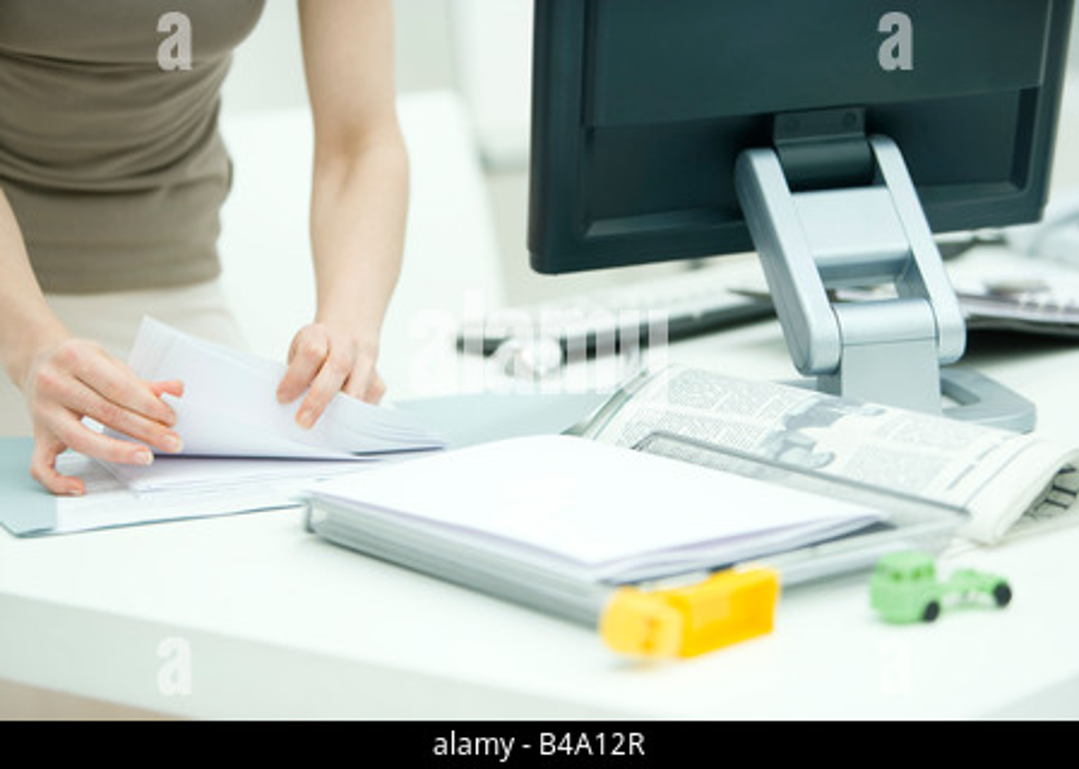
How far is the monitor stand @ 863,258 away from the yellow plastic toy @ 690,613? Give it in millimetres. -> 465
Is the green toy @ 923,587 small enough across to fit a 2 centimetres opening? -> no
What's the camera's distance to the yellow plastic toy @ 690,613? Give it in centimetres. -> 109.2
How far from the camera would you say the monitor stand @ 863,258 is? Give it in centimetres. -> 149.3
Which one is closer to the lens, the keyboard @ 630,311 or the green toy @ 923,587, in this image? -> green toy
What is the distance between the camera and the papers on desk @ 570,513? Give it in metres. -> 1.186
